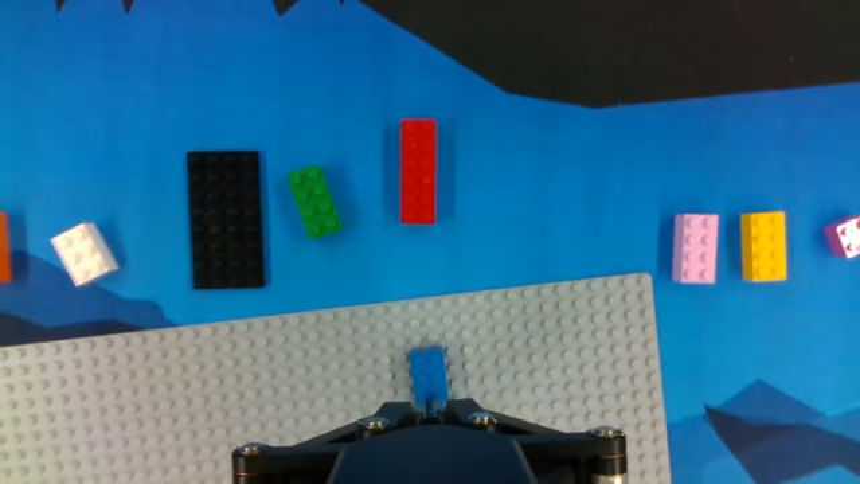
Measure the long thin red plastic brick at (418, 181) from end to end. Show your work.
Actual span ≈ 4.8 cm
Edges: (418, 120), (418, 223)
Span in the image = 223 - 120 = 103 px
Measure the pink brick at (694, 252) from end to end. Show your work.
Actual span ≈ 3.3 cm
Edges: (693, 283), (697, 213)
Span in the image = √((697 - 693)² + (283 - 213)²) = 70 px
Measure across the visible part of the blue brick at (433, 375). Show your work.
Actual span ≈ 1.6 cm
Edges: (412, 377), (446, 374)
Span in the image = √((446 - 412)² + (377 - 374)²) = 34 px
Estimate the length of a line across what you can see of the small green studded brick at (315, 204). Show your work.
Actual span ≈ 3.2 cm
Edges: (302, 169), (326, 234)
Span in the image = √((326 - 302)² + (234 - 169)²) = 69 px
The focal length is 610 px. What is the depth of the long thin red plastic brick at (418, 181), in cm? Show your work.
Depth = focal length × actual span / span in the image = 610 × 4.8 / 103 = 28.4 cm
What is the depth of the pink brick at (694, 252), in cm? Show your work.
Depth = focal length × actual span / span in the image = 610 × 3.3 / 70 = 28.8 cm
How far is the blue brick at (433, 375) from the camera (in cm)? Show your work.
Depth = focal length × actual span / span in the image = 610 × 1.6 / 34 = 28.7 cm
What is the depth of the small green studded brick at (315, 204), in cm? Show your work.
Depth = focal length × actual span / span in the image = 610 × 3.2 / 69 = 28.3 cm
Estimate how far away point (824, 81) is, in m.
0.293
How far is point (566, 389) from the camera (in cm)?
29.5
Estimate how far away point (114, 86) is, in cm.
28.0
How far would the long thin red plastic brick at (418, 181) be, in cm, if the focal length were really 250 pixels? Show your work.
Depth = focal length × actual span / span in the image = 250 × 4.8 / 103 = 11.7 cm
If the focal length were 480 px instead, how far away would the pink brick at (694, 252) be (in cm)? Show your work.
Depth = focal length × actual span / span in the image = 480 × 3.3 / 70 = 22.6 cm
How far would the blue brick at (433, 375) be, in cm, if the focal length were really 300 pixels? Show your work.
Depth = focal length × actual span / span in the image = 300 × 1.6 / 34 = 14.1 cm
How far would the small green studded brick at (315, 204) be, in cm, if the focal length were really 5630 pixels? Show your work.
Depth = focal length × actual span / span in the image = 5630 × 3.2 / 69 = 261.1 cm
